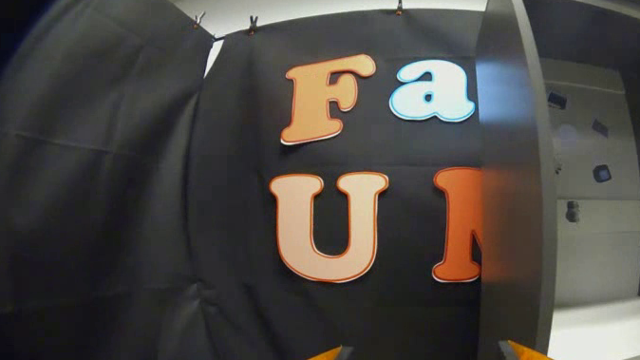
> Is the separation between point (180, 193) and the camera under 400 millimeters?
No.
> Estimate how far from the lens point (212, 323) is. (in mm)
The z-distance from the camera to point (212, 323) is 827 millimeters.
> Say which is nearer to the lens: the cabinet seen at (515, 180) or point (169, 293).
Of the two, the cabinet seen at (515, 180) and point (169, 293), the one nearest the camera is the cabinet seen at (515, 180).
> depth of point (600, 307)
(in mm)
The distance between the lens and point (600, 307) is 322 millimeters.
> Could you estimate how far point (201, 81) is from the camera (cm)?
Relative to the camera, point (201, 81) sits at a depth of 101.3 centimeters.
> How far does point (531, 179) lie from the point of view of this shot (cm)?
From the viewpoint of this photo, point (531, 179) is 25.4 centimeters away.
